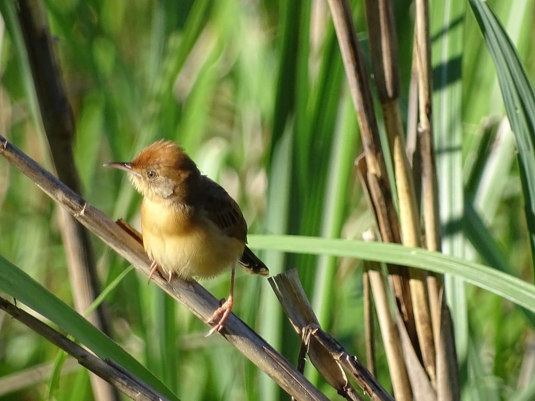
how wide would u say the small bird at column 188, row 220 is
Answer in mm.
34 mm.
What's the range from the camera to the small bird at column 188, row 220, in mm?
388 mm.
